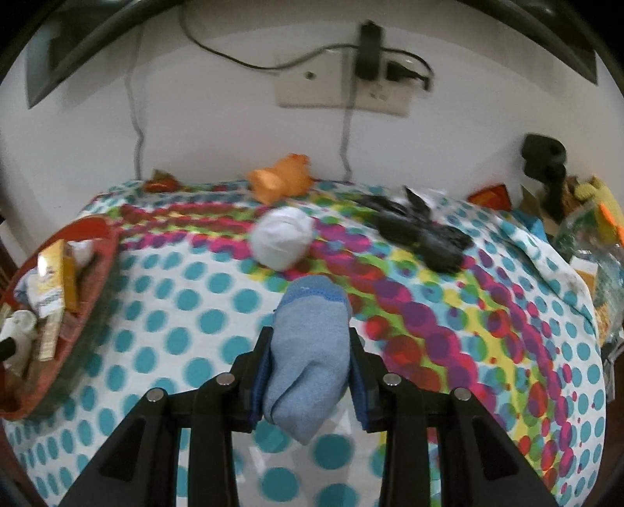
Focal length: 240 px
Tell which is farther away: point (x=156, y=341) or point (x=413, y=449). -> point (x=156, y=341)
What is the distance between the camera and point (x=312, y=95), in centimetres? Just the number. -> 24.8
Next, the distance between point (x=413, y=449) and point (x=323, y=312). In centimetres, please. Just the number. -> 6.7
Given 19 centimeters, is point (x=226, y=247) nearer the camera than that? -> no
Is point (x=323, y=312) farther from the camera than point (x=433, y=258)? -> no
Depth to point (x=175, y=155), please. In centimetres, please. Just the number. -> 32.5
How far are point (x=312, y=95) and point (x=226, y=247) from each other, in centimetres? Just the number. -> 21.8
